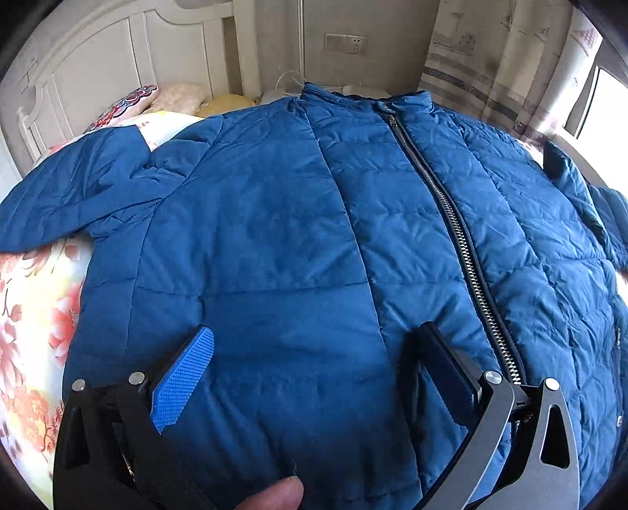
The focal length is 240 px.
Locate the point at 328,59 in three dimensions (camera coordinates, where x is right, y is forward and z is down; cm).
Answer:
(4.7, 73.7, -81.9)

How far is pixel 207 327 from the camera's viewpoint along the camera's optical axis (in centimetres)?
10.2

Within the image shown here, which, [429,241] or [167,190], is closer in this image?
[429,241]

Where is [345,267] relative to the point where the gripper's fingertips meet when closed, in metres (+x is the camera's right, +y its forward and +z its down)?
(0.016, 0.002, -0.031)

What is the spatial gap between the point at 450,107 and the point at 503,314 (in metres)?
0.835

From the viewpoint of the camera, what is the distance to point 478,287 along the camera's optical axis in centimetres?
12.4

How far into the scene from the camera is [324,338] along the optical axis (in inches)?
4.18

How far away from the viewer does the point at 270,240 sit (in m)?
0.145

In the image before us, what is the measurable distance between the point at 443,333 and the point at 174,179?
22.9cm

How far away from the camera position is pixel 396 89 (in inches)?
33.90

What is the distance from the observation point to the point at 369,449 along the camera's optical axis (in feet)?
0.252

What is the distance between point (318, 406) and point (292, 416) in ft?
0.039

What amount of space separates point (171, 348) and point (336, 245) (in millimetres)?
108

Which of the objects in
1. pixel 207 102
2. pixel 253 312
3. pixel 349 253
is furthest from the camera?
pixel 207 102

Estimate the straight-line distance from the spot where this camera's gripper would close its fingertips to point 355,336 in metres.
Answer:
0.029

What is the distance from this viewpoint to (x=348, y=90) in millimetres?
791

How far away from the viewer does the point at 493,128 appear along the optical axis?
0.266m

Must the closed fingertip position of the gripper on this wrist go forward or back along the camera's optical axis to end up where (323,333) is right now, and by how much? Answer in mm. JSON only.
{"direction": "back", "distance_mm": 23}

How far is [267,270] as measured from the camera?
5.18 inches

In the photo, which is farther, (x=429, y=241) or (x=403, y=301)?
(x=429, y=241)

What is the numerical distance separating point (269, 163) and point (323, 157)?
1.84 inches

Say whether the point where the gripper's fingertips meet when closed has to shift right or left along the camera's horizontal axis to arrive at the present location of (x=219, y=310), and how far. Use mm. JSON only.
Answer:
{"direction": "left", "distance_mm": 50}

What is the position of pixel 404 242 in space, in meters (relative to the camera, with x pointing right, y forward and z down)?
(0.055, 0.144, -0.011)

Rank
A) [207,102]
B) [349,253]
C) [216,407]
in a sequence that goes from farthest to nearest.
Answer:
[207,102] > [349,253] > [216,407]

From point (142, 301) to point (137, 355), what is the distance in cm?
3.3

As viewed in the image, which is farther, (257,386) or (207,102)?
(207,102)

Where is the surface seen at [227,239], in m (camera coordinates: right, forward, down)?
(-0.057, 0.145, -0.013)
